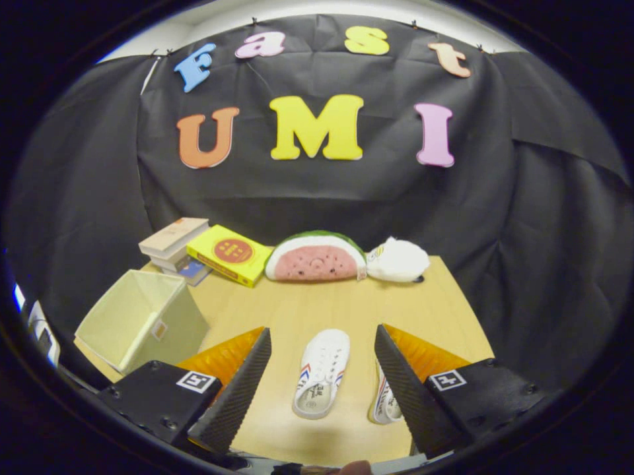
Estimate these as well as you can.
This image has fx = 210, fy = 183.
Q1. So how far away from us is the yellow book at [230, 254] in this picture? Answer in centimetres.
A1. 62.3

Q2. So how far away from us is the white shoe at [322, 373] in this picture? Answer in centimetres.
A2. 28.3

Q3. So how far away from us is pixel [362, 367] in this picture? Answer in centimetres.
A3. 32.7

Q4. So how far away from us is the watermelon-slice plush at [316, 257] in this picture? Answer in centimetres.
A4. 59.2

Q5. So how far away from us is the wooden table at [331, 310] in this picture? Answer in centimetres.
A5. 49.7

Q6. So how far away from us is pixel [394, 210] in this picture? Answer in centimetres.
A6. 79.0

